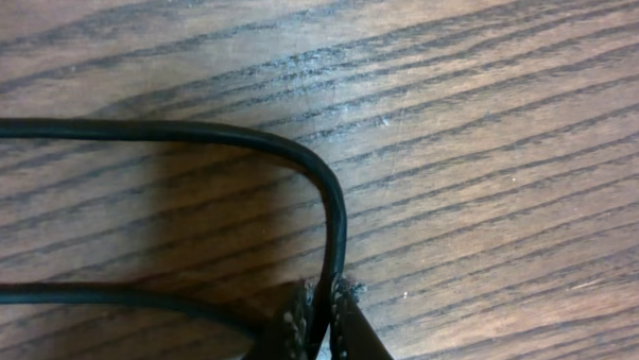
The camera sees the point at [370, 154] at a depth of 4 in.
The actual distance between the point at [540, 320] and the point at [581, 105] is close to 3 in.
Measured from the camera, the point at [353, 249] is 4 in away.
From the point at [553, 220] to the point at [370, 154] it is 3 in.
